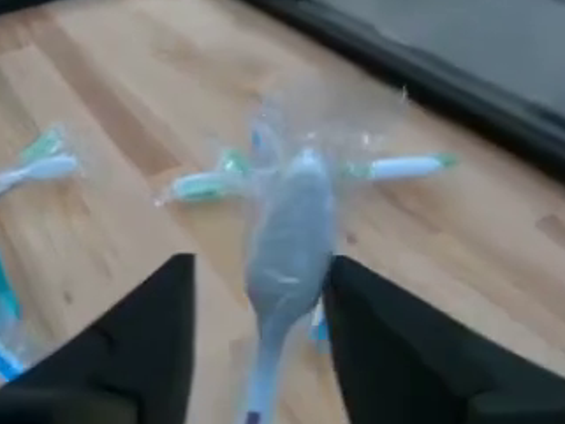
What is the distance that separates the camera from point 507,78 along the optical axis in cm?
223.0

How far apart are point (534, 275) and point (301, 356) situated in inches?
5.53

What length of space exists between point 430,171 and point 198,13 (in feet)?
1.104

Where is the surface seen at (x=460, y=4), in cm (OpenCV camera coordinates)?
(81.4, -96.8, 272.5)

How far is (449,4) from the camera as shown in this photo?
8.940ft

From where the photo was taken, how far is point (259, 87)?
19.23 inches

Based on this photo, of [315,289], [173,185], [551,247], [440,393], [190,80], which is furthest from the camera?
[190,80]

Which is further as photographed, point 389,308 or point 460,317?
point 460,317

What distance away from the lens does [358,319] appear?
0.294 ft

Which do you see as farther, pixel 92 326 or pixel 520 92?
pixel 520 92

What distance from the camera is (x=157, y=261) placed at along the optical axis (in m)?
0.333

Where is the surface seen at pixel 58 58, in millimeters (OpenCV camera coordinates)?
(-218, -149, 527)

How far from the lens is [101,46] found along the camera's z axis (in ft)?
1.793

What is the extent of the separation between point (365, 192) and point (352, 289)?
0.298 metres

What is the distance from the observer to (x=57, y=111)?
0.456 meters

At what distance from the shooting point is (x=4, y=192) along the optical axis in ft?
1.231

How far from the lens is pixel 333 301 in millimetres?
101

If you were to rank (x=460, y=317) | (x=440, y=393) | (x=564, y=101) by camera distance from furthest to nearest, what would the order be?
(x=564, y=101) > (x=460, y=317) > (x=440, y=393)

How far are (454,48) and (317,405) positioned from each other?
2360mm

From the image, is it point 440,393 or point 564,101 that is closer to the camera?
point 440,393

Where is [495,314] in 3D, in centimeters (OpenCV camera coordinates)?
(10.8, 5.2, 31.4)

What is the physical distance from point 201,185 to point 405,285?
14.0 centimetres

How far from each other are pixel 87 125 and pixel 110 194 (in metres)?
0.094
